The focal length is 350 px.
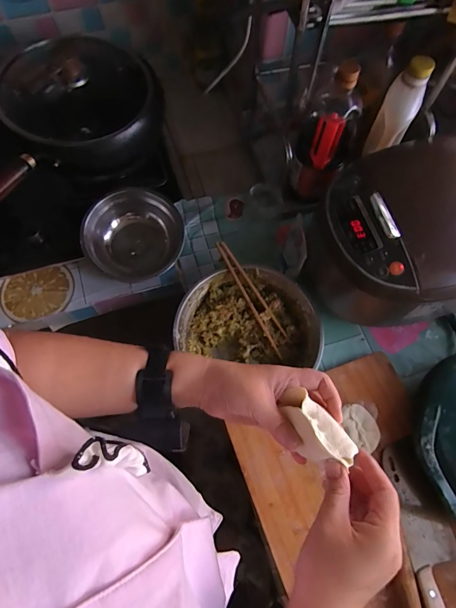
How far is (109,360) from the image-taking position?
0.36 metres

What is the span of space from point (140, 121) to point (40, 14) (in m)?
0.46

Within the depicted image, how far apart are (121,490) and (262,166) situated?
94.7cm

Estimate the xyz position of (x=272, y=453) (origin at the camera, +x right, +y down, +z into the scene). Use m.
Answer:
(0.073, 0.245, 0.576)

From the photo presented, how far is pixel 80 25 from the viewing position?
2.829ft

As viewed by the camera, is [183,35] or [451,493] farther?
[183,35]

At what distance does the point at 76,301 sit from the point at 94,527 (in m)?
0.60

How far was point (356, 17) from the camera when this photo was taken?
48.9cm

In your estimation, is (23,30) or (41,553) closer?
(41,553)

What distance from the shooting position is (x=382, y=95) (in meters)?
0.68

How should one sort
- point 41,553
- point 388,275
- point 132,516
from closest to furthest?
point 41,553, point 132,516, point 388,275

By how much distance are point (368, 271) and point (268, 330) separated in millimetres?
210

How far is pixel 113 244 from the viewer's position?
761 mm

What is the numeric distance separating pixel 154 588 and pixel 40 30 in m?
1.12

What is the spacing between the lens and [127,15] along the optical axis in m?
0.89

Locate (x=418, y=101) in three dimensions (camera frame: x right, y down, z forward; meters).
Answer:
(0.326, -0.345, 0.602)

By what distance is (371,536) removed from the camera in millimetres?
276

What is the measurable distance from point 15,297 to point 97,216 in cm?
23.4

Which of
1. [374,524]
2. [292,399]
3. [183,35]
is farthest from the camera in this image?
[183,35]

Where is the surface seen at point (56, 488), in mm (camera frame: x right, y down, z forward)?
(-85, 91, 174)

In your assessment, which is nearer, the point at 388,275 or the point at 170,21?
the point at 388,275

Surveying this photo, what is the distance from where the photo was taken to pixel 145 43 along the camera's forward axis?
93.9 centimetres

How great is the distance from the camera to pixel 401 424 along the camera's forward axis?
0.61 meters
